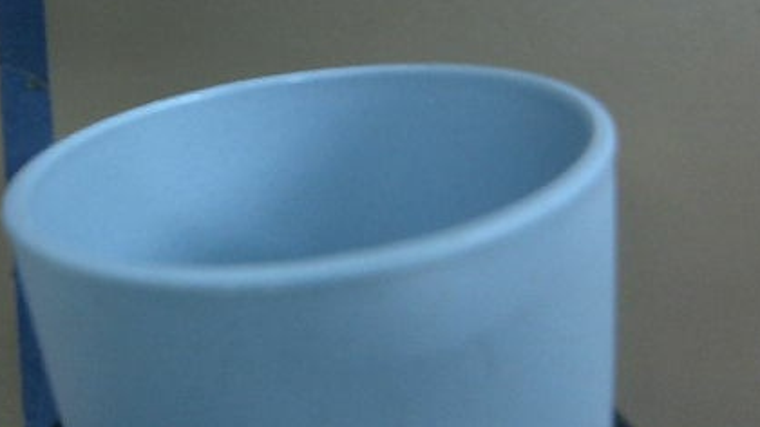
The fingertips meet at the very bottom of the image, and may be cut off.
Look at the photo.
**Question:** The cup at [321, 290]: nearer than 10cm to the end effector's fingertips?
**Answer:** yes

